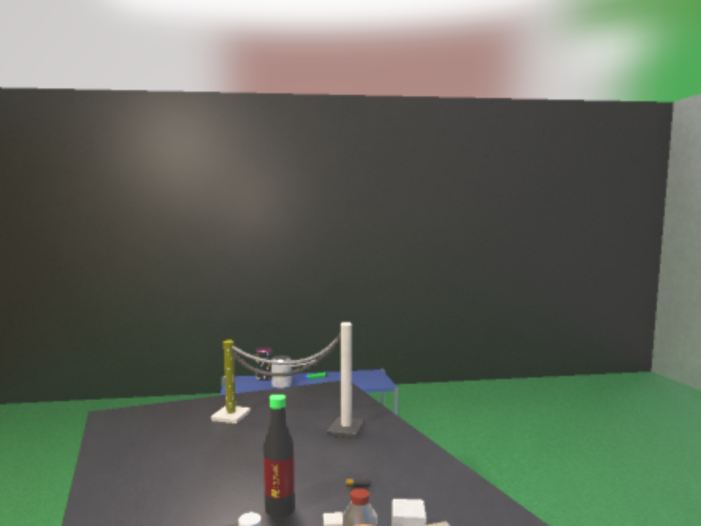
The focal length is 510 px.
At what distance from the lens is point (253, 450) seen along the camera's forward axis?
4.049 ft

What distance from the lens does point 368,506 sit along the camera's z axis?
31.44 inches

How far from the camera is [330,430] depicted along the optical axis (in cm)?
133.0

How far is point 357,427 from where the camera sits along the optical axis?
1353 mm

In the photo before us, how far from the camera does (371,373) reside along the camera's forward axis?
2.09 metres

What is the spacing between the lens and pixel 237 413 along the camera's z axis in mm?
1448

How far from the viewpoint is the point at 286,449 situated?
37.21 inches

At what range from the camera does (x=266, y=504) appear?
0.96 metres

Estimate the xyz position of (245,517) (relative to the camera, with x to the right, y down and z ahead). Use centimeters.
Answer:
(-14.9, 36.7, 68.9)

